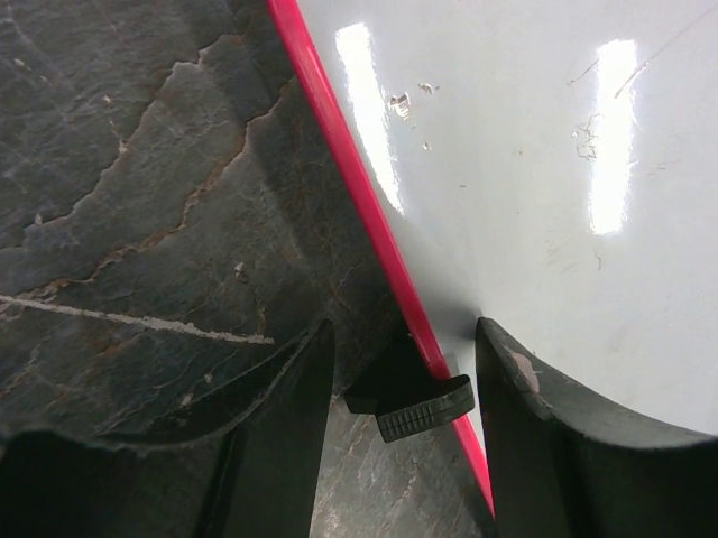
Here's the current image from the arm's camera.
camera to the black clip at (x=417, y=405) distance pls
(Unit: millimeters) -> 145 mm.
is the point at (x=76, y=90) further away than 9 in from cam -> No.
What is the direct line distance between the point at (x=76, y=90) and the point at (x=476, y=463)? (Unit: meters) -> About 0.157 m, straight-line.
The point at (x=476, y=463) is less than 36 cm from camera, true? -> Yes.
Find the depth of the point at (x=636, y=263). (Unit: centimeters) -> That's 14.8 cm.
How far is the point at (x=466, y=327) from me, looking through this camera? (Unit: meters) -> Somewhere near 0.145 m.
